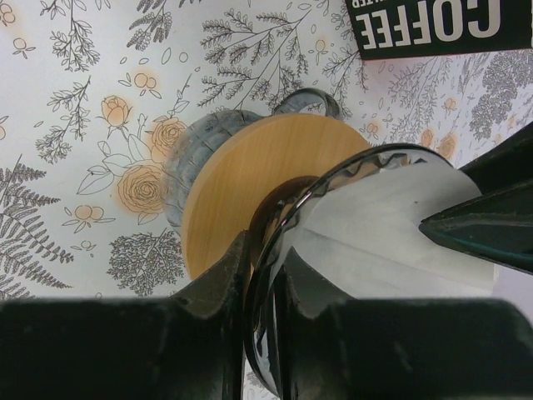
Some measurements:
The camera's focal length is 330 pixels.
**The round wooden collar at x=280, y=149 closer than 9 centimeters to the fingertips? Write 1 for yes and 0 for no.**
1

